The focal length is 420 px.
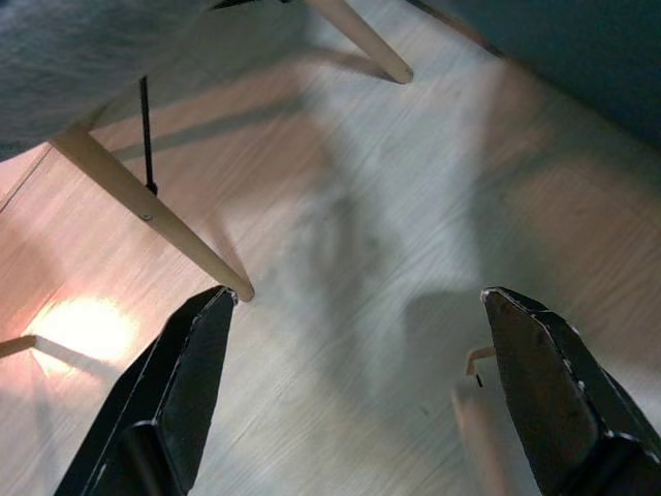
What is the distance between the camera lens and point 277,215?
560 mm

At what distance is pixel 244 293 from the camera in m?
0.54

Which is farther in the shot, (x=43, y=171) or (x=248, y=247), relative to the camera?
(x=43, y=171)

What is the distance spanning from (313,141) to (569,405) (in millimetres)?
518

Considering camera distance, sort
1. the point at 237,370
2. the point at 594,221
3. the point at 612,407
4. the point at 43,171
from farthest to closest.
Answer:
the point at 43,171 → the point at 237,370 → the point at 594,221 → the point at 612,407

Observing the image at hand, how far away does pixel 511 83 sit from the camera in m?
0.50

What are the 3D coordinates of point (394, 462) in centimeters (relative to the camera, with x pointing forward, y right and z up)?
(48.1, 6.9, -24.9)

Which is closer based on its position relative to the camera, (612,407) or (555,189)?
(612,407)

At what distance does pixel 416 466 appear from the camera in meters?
0.47

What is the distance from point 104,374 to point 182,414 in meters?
0.61

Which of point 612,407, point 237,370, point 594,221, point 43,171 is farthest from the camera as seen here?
point 43,171

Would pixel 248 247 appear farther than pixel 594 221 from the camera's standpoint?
Yes

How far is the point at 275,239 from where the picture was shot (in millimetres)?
556

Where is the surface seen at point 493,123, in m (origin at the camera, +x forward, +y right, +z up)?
(0.503, 0.191, 0.146)

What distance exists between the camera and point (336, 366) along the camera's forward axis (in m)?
0.51

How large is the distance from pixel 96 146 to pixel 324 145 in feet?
0.96

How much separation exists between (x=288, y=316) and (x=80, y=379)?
0.32 m

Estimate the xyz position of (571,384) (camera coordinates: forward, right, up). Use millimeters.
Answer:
(72, 41, -24)

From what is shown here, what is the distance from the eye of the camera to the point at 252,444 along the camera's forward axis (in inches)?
20.49

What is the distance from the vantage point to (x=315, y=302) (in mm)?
531

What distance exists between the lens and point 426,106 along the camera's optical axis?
52.0 cm

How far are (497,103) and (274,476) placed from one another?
1.719 ft

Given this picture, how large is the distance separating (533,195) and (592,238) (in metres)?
0.08
